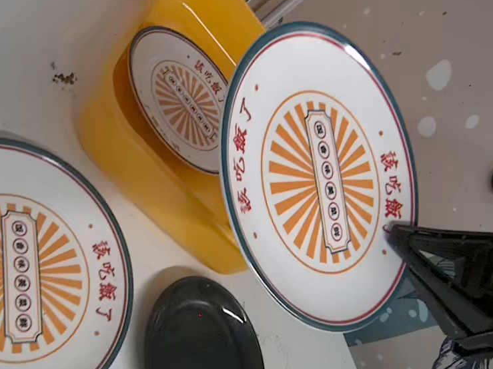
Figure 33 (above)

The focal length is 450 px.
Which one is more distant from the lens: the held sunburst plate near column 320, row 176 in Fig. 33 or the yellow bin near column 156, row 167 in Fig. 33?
the yellow bin
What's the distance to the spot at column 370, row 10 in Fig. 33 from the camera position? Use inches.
25.9 inches
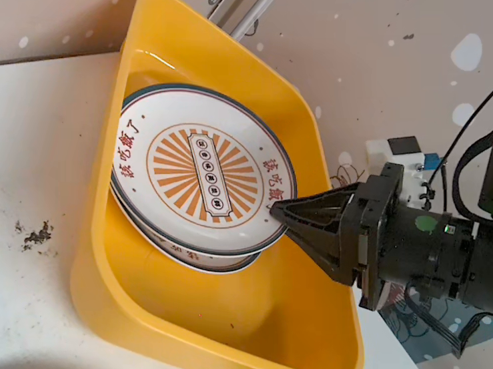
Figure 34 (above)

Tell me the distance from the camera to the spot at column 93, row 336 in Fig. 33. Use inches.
12.6 inches
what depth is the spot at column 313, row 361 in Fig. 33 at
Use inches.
21.5 inches
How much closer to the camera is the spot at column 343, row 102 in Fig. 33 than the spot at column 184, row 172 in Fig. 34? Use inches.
3.7 inches
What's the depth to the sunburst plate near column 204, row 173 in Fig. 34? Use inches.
16.8 inches
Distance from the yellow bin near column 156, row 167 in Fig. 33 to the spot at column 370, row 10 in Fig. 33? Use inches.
17.2 inches
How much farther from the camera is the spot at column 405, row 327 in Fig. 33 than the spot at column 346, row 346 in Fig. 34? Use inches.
11.0 inches
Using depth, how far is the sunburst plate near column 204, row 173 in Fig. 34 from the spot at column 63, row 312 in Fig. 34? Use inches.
7.2 inches
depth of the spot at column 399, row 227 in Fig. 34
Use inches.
13.3 inches
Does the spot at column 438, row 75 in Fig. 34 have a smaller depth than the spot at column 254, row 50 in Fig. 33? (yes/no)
no
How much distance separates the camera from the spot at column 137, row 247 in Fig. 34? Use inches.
14.1 inches
